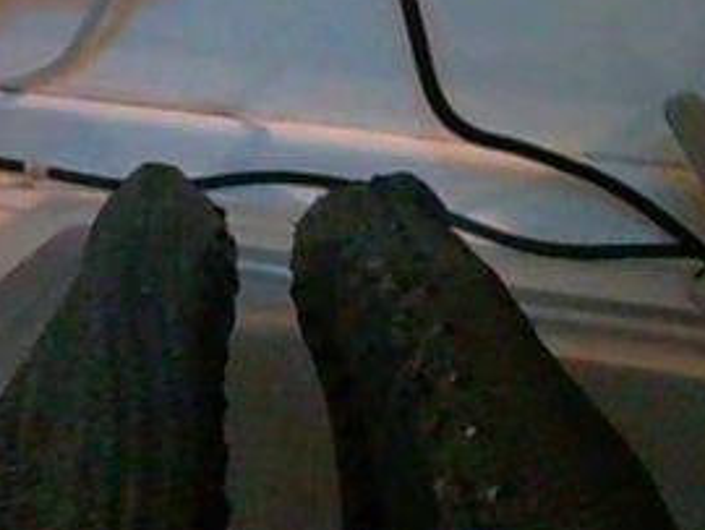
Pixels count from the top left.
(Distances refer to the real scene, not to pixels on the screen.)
Operator: How far is point column 90, row 489 to point column 301, row 259?
Robot: 3.9 centimetres
Operator: farther from camera: point column 301, row 259 or point column 79, row 455?
Robot: point column 301, row 259
Operator: How much distance separates the camera from point column 118, row 270?
Robot: 8.3 centimetres
Operator: Find the distance between point column 61, row 403 and the camera.
Robot: 6.7 centimetres
Operator: Find the depth of point column 627, row 507.
Robot: 6.5 centimetres
Operator: How much distance separates the camera from point column 90, row 523?
Robot: 6.1 centimetres
Operator: distance from camera to point column 90, row 489?
Robot: 6.2 centimetres
